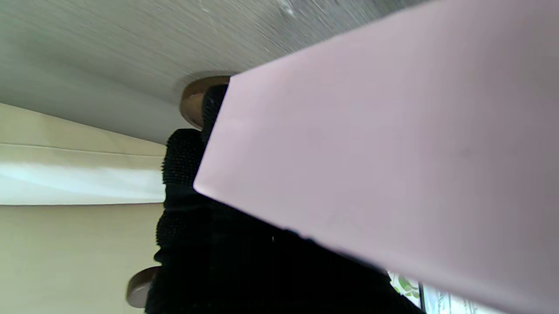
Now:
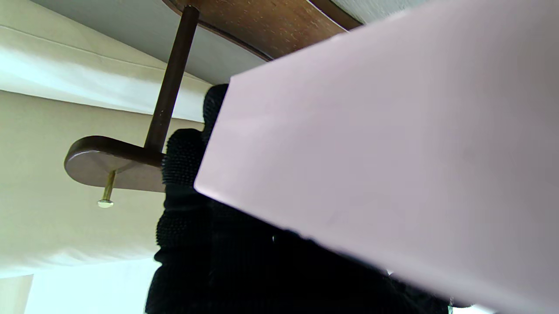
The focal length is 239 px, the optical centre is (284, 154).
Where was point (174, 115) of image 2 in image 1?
hidden
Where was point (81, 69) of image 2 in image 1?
[111, 170]
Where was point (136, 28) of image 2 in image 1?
[162, 133]
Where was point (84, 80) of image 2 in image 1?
[114, 180]
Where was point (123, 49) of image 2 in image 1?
[147, 146]
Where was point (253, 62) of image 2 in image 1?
hidden
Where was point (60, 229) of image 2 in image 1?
out of view
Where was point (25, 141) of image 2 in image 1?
[65, 249]
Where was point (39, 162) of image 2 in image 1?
[78, 267]
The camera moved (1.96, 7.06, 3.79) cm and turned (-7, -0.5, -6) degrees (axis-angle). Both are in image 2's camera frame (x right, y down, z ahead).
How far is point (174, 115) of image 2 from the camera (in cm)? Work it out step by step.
In image 1: hidden, so can't triangulate
Depth by eye ≈ 40.1 cm
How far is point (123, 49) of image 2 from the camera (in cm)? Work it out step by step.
In image 1: (147, 146)
Lens distortion: small
With the camera's turn undone = (147, 146) rotated by (7, 0.5, 6) degrees = (151, 102)
Shift in y = 102 − 49 = 53 px
Pixels from centre = 102 − 154 = -52 px
Depth = (focal length × move down − pixels from centre × move ahead) / shift = (239 × 7.06 − (-52) × 3.79) / 53 = (1687.34 − (-197.08)) / 53 = 1884.42 / 53 = 35.6 cm
